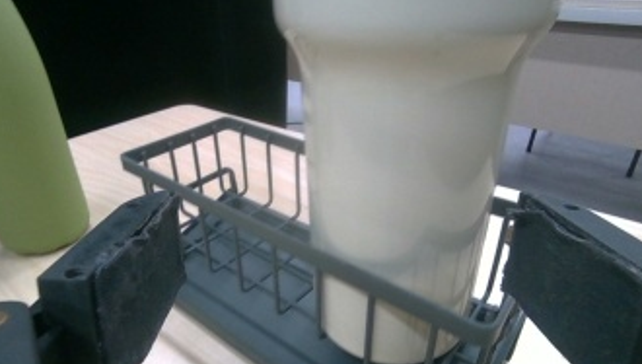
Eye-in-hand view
> Say whether the tumbler at <399, 145> is located less than 21 cm from the camera that shot this. Answer in JSON.
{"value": true}
> depth from camera for pixel <349, 359>
(in cm) Answer in JSON.
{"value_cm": 22.5}
> In this picture, how far from the camera is pixel <611, 16> in cm? Answer in JSON.
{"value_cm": 126.3}
> How far does the camera sit from pixel <428, 0> in cm? Answer in JSON.
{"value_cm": 11.4}
> Given pixel <534, 170> and pixel <302, 252>, return the one farther from the camera. Answer in JSON.
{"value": "pixel <534, 170>"}
